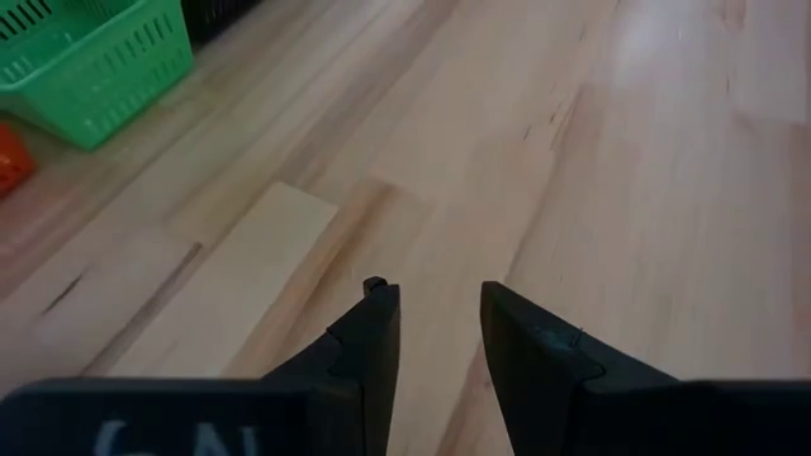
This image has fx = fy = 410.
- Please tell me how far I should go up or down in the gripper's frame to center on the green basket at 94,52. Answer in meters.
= 0.072 up
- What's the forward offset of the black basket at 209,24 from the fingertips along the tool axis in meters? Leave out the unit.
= 0.229
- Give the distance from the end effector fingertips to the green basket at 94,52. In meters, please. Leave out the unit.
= 0.236
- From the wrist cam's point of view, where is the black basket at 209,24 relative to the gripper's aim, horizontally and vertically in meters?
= 0.154 to the left, 0.096 up
